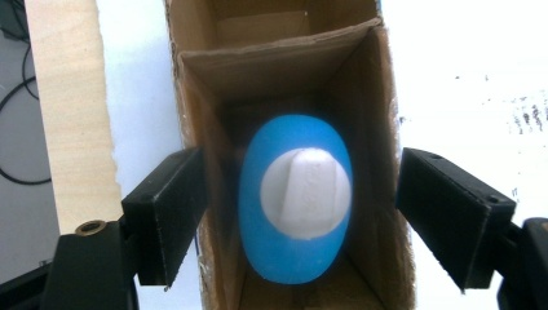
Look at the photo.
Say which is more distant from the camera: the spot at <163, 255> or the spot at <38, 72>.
spot at <38, 72>
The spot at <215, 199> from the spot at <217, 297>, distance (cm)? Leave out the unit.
5.0
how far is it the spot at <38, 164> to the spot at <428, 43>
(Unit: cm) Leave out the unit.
119.6
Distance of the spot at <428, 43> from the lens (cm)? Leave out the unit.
29.7
